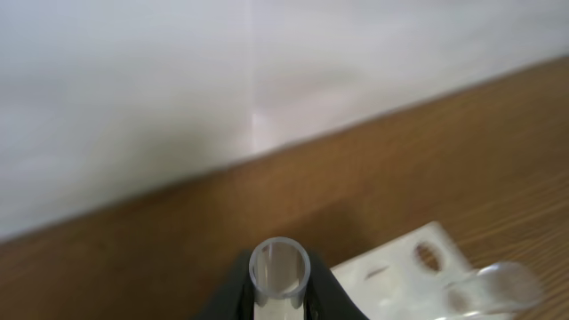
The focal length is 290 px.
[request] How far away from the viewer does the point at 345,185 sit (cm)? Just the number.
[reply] 28.2
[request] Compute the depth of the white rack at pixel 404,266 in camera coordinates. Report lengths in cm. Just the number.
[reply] 24.5
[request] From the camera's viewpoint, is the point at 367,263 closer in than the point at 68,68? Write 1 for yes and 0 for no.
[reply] 0
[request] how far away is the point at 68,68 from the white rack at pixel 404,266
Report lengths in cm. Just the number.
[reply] 28.3
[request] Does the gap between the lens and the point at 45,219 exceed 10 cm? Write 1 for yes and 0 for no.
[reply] 1
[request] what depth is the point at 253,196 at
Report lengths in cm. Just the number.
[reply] 27.1
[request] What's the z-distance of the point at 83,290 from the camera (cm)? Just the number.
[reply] 22.4
